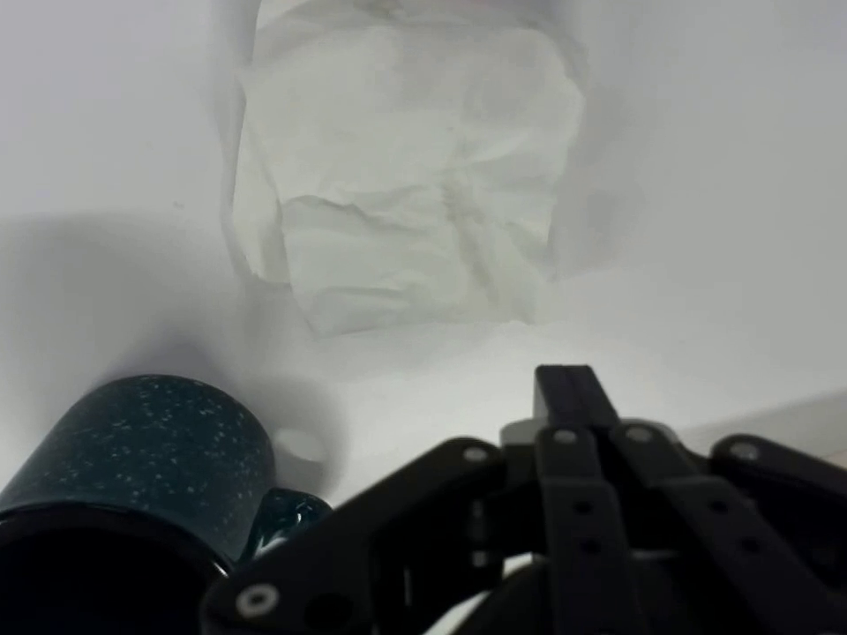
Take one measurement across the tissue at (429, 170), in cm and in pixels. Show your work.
Actual span ≈ 12.5 cm
Endpoints: (239, 156), (560, 181)
Span in pixels = √((560 - 239)² + (181 - 156)²) = 322 px
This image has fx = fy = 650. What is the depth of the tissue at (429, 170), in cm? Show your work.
Depth = focal length × actual span / span in pixels = 650 × 12.5 / 322 = 25.2 cm
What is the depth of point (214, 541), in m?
0.21
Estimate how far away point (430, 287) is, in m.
0.26
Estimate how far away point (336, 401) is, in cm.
29.4
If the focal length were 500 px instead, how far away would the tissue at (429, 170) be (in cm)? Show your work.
Depth = focal length × actual span / span in pixels = 500 × 12.5 / 322 = 19.4 cm
